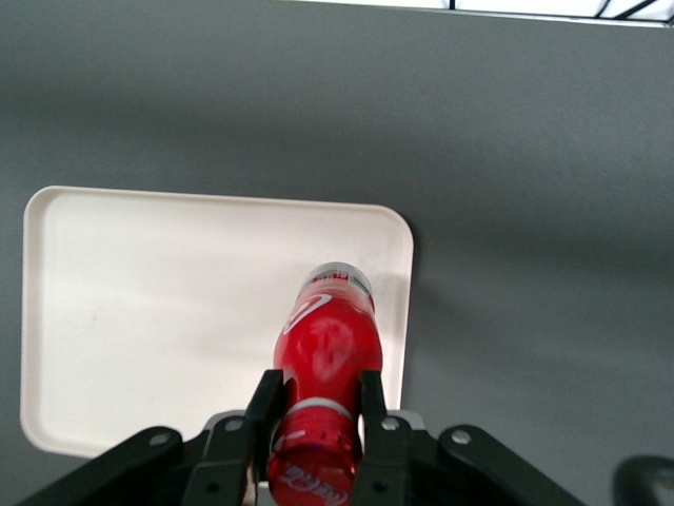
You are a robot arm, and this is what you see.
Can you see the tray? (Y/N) Y
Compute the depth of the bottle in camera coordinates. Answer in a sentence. From the viewpoint of this photo, the bottle is 15.5 centimetres away.
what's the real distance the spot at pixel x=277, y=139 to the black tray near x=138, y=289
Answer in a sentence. I'd need a view that shows the black tray, and this one doesn't.
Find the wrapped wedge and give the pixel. No wrapped wedge in view, so I can't say.
